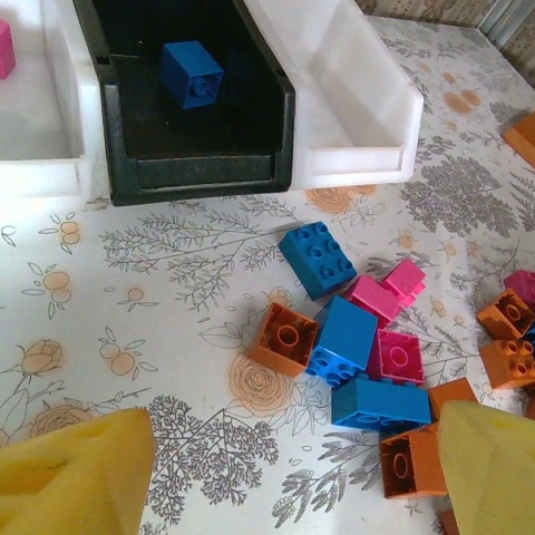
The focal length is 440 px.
**Question:** In a pixel editor, which arrow, right or left, would you hold to drag a marker placed on the blue lego near [192, 74] over to the orange brick near [412, 463]?
**Answer:** right

**Question:** Shifting my gaze from the orange brick near [412, 463] to the blue lego near [192, 74] in this shot, do my eyes move left or right?
**Answer:** left

